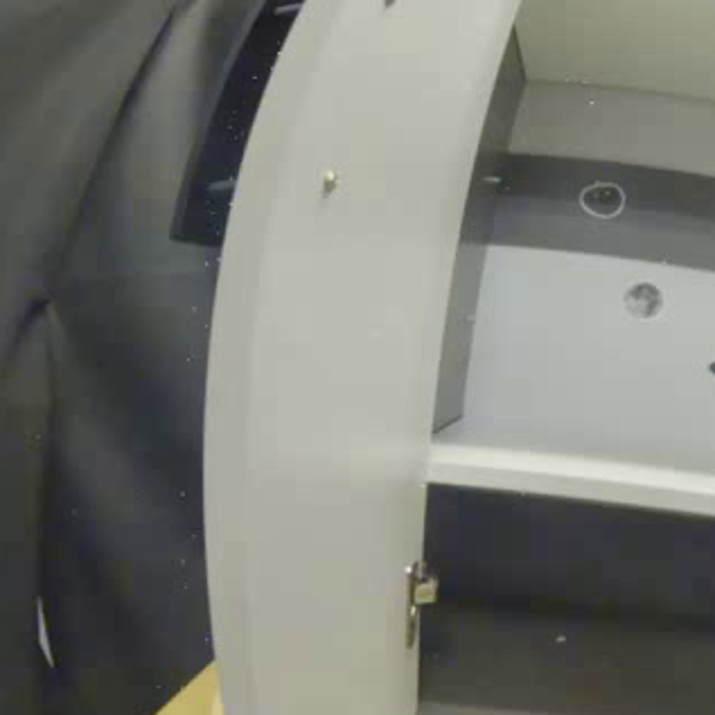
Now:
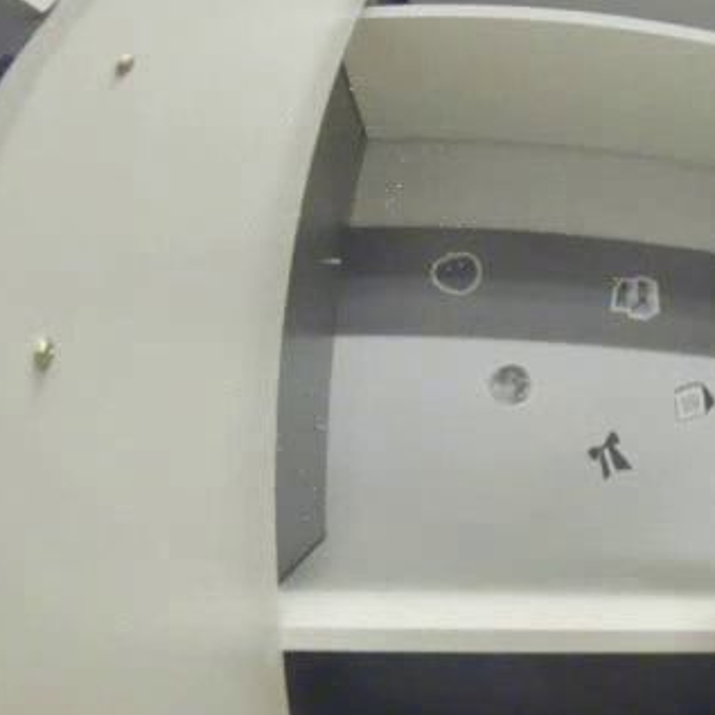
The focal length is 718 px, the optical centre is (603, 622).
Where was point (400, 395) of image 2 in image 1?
[542, 300]
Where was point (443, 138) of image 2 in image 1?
[596, 84]
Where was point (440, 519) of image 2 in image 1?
[570, 414]
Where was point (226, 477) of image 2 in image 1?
[411, 325]
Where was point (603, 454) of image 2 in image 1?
out of view
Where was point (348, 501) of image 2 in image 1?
[486, 387]
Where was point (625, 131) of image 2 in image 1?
out of view
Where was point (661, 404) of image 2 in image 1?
out of view
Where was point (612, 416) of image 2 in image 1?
out of view
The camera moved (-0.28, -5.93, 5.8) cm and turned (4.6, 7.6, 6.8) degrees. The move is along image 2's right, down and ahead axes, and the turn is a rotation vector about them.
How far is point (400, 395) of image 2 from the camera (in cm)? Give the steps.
Same point in image 1: (542, 300)
Lens distortion: too large to triangulate
Depth ≈ 55.4 cm
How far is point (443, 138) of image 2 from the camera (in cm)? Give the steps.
Same point in image 1: (596, 84)
Lens distortion: too large to triangulate
Depth ≈ 48.2 cm
